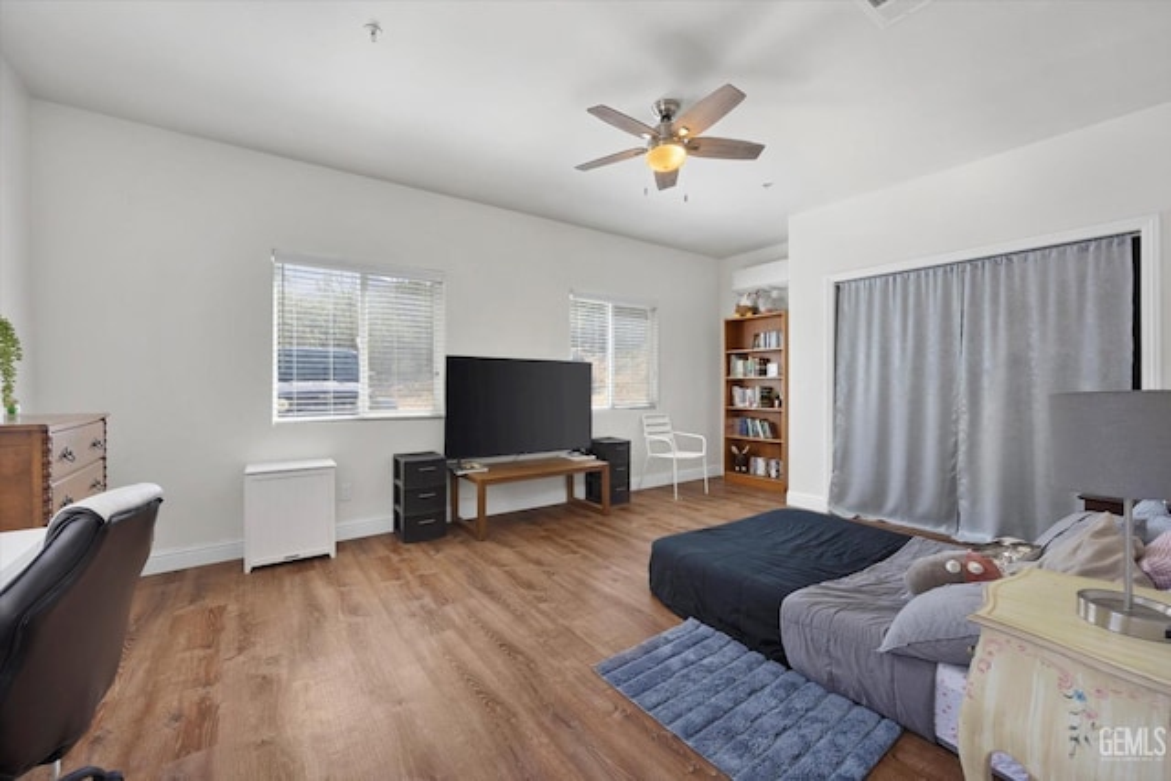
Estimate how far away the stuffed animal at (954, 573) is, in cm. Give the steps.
Opposite edges: (906, 578), (996, 561)
True size ≈ 36.9 cm
Size in pixels = √((996 - 906)² + (578 - 561)²) = 92 px
Focal length ≈ 480 px
Depth = focal length × true size / size in pixels = 480 × 36.9 / 92 = 192.5 cm
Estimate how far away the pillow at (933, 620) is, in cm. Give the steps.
Opposite edges: (884, 632), (979, 632)
True size ≈ 32.0 cm
Size in pixels = 979 - 884 = 95 px
Depth = focal length × true size / size in pixels = 480 × 32.0 / 95 = 161.7 cm
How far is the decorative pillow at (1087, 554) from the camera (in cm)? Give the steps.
Opposite edges: (1037, 564), (1152, 584)
True size ≈ 40.9 cm
Size in pixels = √((1152 - 1037)² + (584 - 564)²) = 117 px
Depth = focal length × true size / size in pixels = 480 × 40.9 / 117 = 167.8 cm
